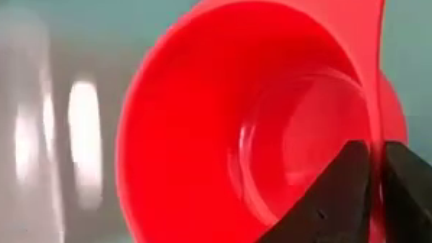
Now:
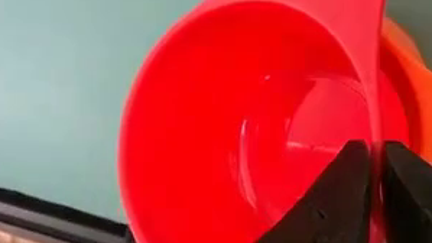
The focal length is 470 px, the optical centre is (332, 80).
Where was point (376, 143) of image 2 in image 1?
on the gripper
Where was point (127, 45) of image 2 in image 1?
out of view
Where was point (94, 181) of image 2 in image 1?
out of view
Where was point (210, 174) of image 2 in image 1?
moved
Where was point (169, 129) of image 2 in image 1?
moved
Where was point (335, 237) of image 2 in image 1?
on the gripper
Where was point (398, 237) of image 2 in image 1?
on the gripper
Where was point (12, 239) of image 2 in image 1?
out of view
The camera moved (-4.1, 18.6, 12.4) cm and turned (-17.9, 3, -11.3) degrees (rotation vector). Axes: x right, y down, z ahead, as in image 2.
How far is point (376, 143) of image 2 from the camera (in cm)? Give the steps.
Same point in image 1: it moves with the camera, so can't triangulate
Depth ≈ 9.8 cm
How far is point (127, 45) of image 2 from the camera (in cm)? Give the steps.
Same point in image 1: out of view, so can't triangulate
Depth ≈ 22.7 cm
